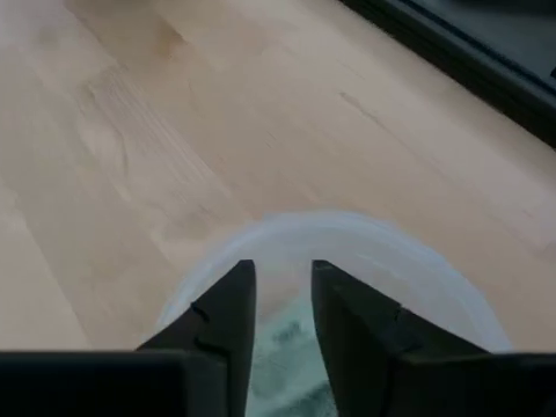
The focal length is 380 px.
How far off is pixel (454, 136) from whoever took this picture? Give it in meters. Pixel (454, 136) sits about 0.223m away.
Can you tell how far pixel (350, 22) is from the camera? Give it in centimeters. Depth: 26.8cm.
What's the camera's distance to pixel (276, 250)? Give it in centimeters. Looks like 18.2cm.
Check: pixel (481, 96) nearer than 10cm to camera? no
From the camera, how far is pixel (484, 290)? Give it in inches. The camera is 7.1in from pixel (484, 290).
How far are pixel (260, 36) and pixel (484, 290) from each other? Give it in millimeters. Approximately 203mm.
